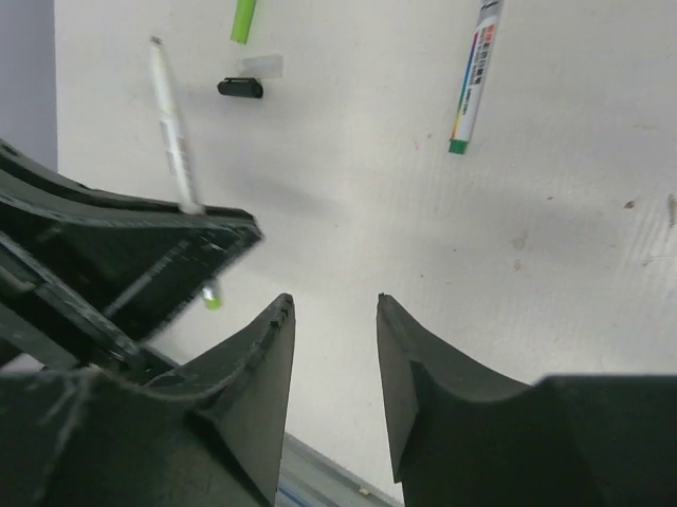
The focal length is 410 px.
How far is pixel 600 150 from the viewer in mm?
201

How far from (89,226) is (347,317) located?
178 mm

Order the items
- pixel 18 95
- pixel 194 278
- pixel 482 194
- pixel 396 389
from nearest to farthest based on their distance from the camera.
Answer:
pixel 396 389 < pixel 194 278 < pixel 482 194 < pixel 18 95

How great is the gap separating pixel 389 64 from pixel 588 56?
0.109 meters

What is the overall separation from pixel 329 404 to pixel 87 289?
0.202m

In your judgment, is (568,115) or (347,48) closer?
(568,115)

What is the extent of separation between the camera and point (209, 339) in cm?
38.9

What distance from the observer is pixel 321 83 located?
0.285m

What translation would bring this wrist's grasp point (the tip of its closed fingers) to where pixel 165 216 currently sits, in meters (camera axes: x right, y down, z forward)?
(-0.078, -0.036, 0.037)

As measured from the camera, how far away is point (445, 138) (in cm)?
24.2

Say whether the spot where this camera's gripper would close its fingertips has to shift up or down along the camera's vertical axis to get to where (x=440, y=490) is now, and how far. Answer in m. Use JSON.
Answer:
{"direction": "down", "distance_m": 0.022}

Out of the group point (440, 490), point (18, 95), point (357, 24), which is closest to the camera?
point (440, 490)

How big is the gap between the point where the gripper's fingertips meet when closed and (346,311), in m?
0.150

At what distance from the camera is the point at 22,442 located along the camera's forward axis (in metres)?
0.031

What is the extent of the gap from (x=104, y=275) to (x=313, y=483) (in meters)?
0.254

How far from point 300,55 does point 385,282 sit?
0.171 meters

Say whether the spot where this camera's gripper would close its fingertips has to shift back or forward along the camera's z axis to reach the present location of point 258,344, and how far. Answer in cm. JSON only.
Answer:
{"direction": "back", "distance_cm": 5.3}

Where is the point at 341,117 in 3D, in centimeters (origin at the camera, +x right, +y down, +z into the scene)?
(0.1, -9.4, 28.0)

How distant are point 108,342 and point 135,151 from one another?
0.300 metres

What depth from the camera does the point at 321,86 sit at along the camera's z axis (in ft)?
0.935

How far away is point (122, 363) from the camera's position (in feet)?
0.621

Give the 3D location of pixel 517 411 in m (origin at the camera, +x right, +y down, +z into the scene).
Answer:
(0.018, 0.016, 0.041)

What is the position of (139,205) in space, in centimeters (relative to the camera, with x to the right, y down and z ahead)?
(-9.5, -2.4, 19.3)

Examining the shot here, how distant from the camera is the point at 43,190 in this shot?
0.579 ft

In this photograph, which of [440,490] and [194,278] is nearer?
[440,490]

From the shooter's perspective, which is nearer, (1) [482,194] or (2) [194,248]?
(2) [194,248]

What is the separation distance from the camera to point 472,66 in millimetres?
220
